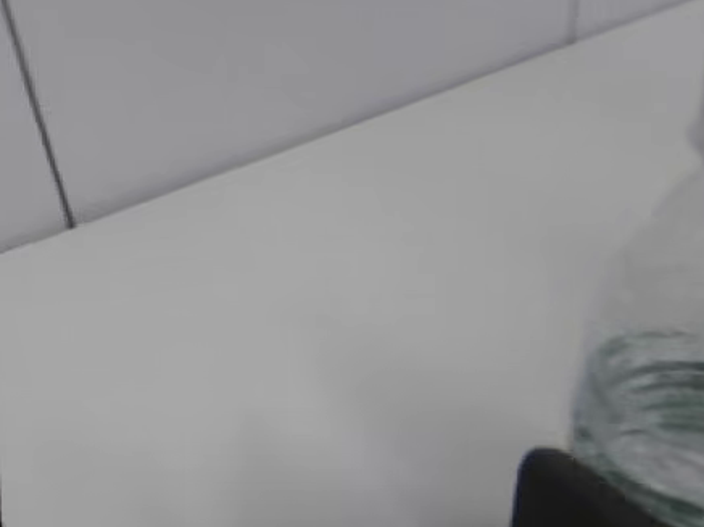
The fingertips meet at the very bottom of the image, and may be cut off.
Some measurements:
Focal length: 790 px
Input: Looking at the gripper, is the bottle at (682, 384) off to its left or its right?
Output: Right.
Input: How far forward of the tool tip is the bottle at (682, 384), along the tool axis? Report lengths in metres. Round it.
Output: 0.04 meters.
